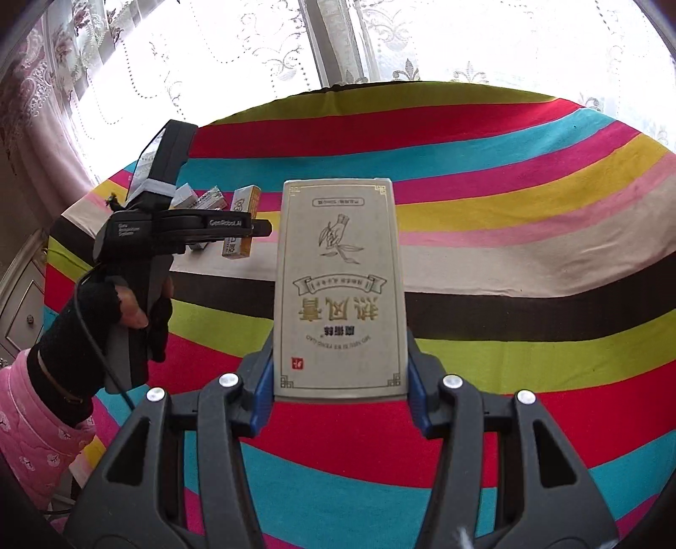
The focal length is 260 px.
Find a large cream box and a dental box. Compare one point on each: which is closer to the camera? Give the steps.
Large cream box: at (340, 287), depth ≈ 10.0 cm
Dental box: at (243, 200), depth ≈ 26.1 cm
Compare the depths: 10.0 < 26.1
Closer to the camera: large cream box
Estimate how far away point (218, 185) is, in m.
0.411
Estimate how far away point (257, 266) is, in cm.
28.2
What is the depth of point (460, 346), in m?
0.170
